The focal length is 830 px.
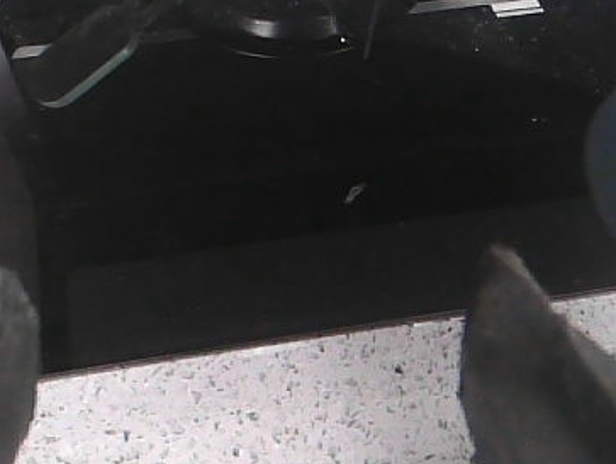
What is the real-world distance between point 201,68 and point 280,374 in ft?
0.38

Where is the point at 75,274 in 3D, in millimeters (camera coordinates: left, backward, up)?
(75, -269, -14)

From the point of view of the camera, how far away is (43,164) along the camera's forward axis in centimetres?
28.4

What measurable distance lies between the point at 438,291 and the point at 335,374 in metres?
0.04

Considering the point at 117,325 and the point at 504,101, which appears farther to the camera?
the point at 504,101

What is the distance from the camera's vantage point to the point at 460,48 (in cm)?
31.9

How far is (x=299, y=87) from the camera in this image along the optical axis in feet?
1.00

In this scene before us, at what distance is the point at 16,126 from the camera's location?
0.29 m

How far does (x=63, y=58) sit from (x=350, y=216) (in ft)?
0.40

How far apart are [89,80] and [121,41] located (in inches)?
0.83

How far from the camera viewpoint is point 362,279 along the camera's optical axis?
0.28 meters

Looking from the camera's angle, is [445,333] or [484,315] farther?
[445,333]

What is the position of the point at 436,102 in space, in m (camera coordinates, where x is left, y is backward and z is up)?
(-0.048, -0.308, 0.048)

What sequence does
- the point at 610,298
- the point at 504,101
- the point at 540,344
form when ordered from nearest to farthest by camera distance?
1. the point at 540,344
2. the point at 610,298
3. the point at 504,101

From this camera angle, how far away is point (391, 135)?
0.985 ft

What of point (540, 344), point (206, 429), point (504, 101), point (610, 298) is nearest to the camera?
point (540, 344)

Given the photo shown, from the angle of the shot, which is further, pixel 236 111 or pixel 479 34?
pixel 479 34

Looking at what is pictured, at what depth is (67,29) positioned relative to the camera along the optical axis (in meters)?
0.31

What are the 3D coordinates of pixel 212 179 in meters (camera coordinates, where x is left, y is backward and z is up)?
(0.033, -0.287, 0.018)

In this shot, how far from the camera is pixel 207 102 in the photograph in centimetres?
30.0

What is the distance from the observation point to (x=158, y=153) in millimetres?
289

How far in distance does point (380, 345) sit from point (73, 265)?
102mm

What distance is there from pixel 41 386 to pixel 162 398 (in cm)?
3.6
